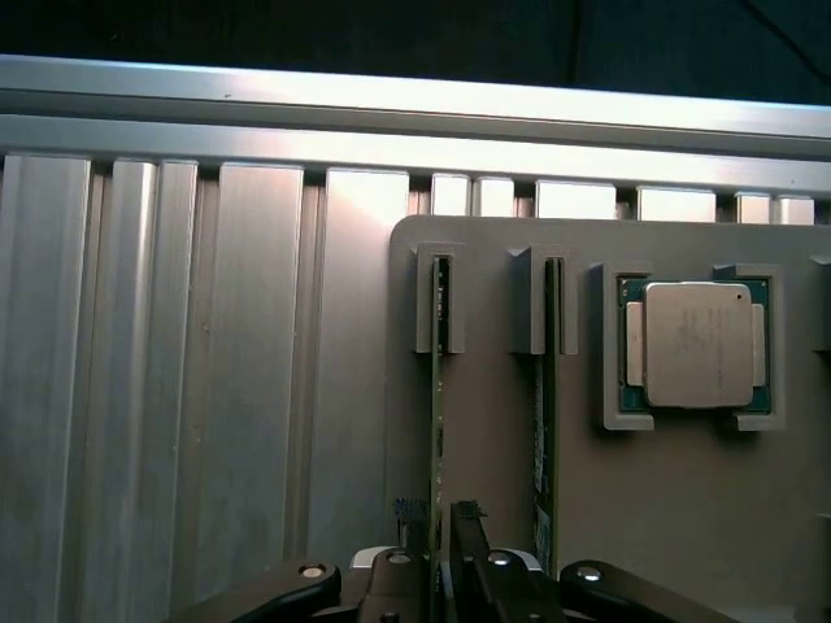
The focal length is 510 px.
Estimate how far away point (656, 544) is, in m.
0.182
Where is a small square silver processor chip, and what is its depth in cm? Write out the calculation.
Location: (696, 323)
Edges: (697, 283), (697, 408)
Span in pixels = 408 - 283 = 125 px
Real span ~ 4.2 cm
Depth = focal length * real span / span in pixels = 510 * 4.2 / 125 = 17.1 cm
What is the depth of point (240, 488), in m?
0.185
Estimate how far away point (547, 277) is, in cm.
16.3
